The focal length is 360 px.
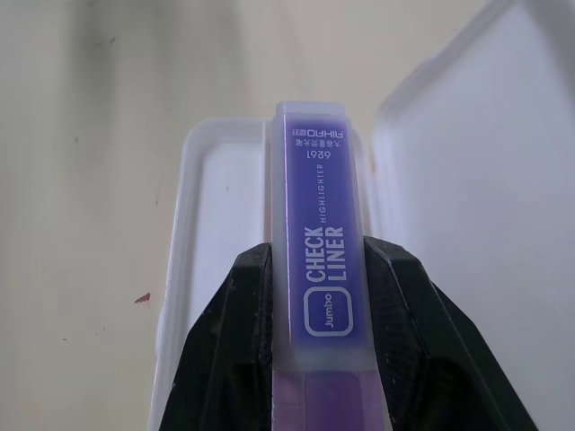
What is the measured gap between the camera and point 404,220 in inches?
6.48

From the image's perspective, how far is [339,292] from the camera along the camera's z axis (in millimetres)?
85

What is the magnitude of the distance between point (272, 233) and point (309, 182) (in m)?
0.02

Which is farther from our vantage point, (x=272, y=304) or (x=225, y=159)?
(x=225, y=159)

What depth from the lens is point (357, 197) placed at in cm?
9.7

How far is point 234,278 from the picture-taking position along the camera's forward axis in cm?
7.7

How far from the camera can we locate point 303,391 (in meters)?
0.08

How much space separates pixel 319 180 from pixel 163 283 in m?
0.10

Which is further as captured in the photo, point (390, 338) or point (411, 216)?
point (411, 216)

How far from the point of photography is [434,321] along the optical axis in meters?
0.06

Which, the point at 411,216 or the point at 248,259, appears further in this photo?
the point at 411,216

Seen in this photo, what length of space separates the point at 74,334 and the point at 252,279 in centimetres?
11.4

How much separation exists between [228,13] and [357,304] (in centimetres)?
22.2

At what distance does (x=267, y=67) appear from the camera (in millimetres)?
216

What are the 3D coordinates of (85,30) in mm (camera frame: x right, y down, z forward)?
(-124, -116, 220)

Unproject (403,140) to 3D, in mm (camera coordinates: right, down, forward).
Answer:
(61, -38, 179)

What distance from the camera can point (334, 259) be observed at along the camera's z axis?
8.7cm

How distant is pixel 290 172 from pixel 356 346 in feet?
0.15

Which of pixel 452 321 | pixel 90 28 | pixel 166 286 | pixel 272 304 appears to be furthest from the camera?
pixel 90 28

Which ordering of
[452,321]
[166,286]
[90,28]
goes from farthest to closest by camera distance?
[90,28] → [166,286] → [452,321]

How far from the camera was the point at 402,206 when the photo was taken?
168 mm

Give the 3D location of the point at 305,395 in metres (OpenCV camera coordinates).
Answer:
(0.005, 0.041, 0.080)

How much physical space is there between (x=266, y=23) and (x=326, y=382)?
0.22 meters
